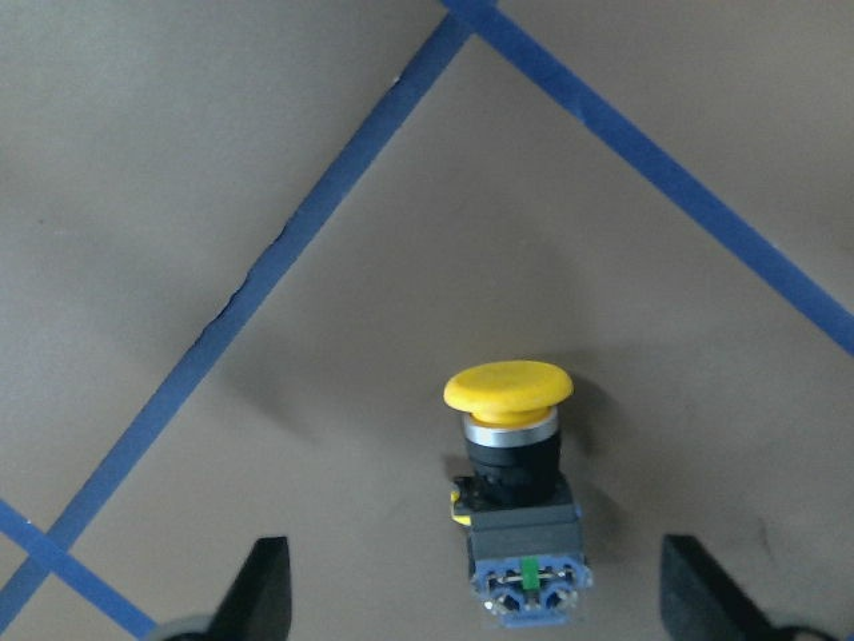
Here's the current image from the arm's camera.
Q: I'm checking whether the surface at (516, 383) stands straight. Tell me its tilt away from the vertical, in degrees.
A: 12
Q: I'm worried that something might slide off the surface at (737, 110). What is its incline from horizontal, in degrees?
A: 0
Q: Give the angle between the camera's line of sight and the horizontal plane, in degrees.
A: 82
